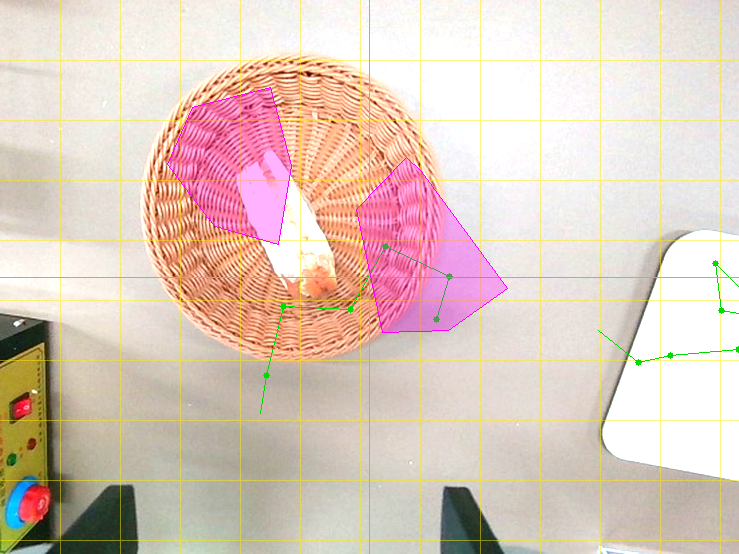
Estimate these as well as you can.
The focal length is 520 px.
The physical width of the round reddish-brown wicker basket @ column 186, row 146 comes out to 29.3 centimeters.
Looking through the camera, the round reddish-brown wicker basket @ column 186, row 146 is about 51.3 centimeters away.
